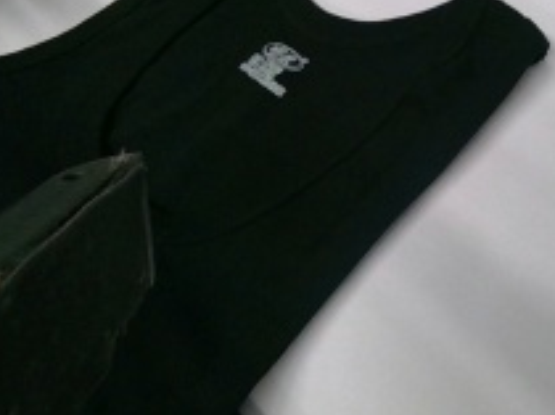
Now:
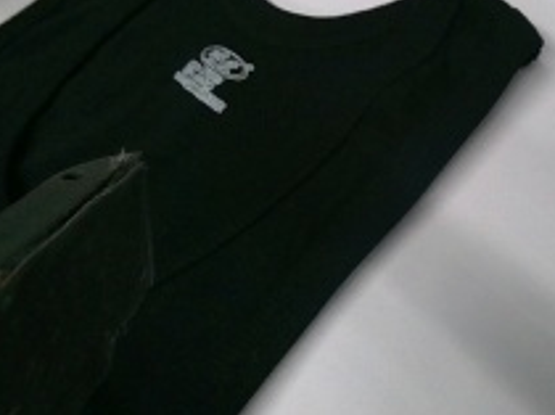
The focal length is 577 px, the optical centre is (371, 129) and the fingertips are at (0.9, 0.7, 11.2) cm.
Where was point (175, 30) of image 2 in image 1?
[240, 28]
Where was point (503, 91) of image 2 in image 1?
[515, 84]
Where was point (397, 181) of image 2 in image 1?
[428, 154]
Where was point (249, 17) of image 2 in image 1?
[304, 19]
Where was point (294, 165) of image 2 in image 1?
[343, 139]
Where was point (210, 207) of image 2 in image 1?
[273, 171]
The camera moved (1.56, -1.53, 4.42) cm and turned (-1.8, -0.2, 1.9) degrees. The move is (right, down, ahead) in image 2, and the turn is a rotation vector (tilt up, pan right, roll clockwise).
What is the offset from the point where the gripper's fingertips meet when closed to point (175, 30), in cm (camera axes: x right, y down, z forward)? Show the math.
In image 1: (240, 28)
Lens distortion: small
Corrected for the turn = (240, 28) rotated by (1.8, 0.2, -1.9) degrees = (238, 14)
Parallax in x = 238 - 175 = 63 px
Pixels from centre = 238 - 371 = -133 px
Depth = (focal length * move right - pixels from centre * move ahead) / parallax = (577 * 1.56 - (-133) * 4.42) / 63 = (900.12 - (-587.86)) / 63 = 1487.98 / 63 = 23.6 cm
Right of the camera = (x - centre x) * depth / focal length = (175 - 371) * 23.6 / 577 = -8.0 cm
Down from the camera = (y - centre y) * depth / focal length = (30 - 129) * 23.6 / 577 = -4.0 cm
Offset = (right, down, depth) - fingertips = (-8.0, -4.0, 23.6) - (0.9, 0.7, 11.2) = (-8.9, -4.7, 12.4) cm
Between the fingers? no
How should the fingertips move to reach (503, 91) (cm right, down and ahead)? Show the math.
In image 1: (515, 84)
Lens distortion: small
Corrected for the turn = (515, 84) rotated by (1.8, 0.2, -1.9) degrees = (516, 61)
Parallax in y = 61 - 91 = -30 px
Pixels from centre = 61 - 129 = -68 px
Depth = (focal length * move down - pixels from centre * move ahead) / parallax = (577 * (-1.53) - (-68) * 4.42) / (-30) = (-882.81 - (-300.56)) / (-30) = -582.25 / (-30) = 19.4 cm
Right of the camera = (x - centre x) * depth / focal length = (503 - 371) * 19.4 / 577 = 4.4 cm
Down from the camera = (y - centre y) * depth / focal length = (91 - 129) * 19.4 / 577 = -1.3 cm
Offset = (right, down, depth) - fingertips = (4.4, -1.3, 19.4) - (0.9, 0.7, 11.2) = (3.5, -2.0, 8.2) cm
Between the fingers? no
